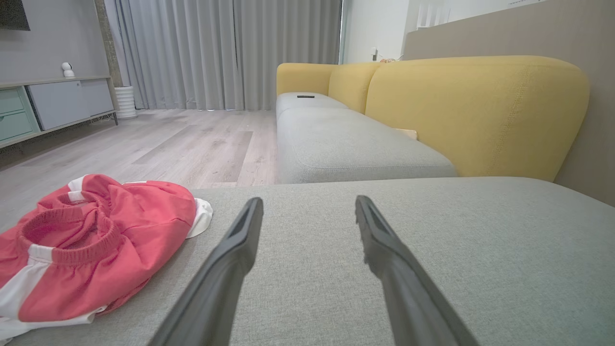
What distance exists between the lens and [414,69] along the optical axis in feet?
3.80

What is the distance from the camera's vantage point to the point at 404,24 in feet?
5.72

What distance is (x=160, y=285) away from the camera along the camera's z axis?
0.25 metres

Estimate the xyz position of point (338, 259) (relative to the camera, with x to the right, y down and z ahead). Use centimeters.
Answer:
(3.9, 9.5, 29.1)

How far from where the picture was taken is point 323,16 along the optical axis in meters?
3.37

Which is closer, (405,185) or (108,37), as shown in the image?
(405,185)

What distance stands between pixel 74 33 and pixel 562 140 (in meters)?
3.94

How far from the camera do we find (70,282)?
198 millimetres

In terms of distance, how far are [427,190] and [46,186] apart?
1.85m

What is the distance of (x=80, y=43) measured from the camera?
2.42 metres

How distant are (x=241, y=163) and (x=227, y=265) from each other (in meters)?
1.64

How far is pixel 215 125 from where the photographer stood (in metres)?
2.70

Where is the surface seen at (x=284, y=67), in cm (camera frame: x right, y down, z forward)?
(-27.3, -138.0, 279.5)

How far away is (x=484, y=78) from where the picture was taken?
74.2cm

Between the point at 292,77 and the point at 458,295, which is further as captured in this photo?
the point at 292,77

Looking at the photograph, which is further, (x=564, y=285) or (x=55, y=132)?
(x=55, y=132)

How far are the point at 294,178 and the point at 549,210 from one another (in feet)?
1.96

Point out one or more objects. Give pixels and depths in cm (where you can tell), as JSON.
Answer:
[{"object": "cushion", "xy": [480, 249], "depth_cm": 31.1}, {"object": "garment", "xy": [96, 240]}]
